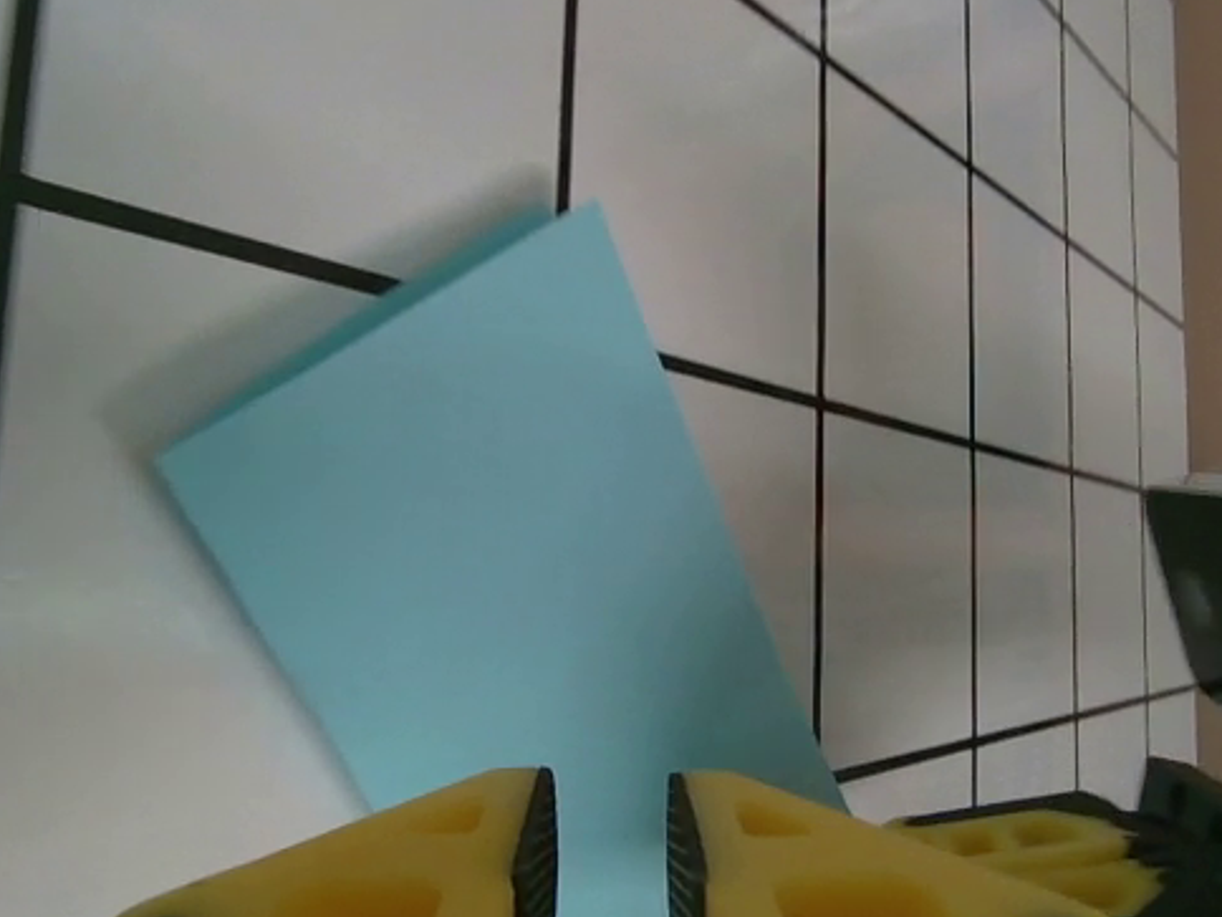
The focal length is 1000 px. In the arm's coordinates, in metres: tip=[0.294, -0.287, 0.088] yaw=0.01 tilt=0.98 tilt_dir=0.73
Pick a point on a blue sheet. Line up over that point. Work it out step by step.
Blue sheet: at (455, 514)
Going straight down, the gripper lands at: (213, 726)
Gap right in the image ≈ 0.039 m
Gap up in the image ≈ 0.033 m
Image right, in the arm's axes = (cos(yaw), sin(yaw)) = (cos(0.01), sin(0.01)) = (1.000, 0.010)
Image up, in the arm's axes = (-sin(yaw), cos(yaw)) = (-0.010, 1.000)
Move = gap right · image right + gap up · image up = 0.039 · (1.000, 0.010) + 0.033 · (-0.010, 1.000) = (0.039, 0.033) m
New position = tip + move = (0.294, -0.287) + (0.039, 0.033) = (0.333, -0.254) m
Length of the move = √(0.039² + 0.033²) = 0.051 m
Lined up before the move (within 0.02 m)? 0.051 ≥ 0.02, so no
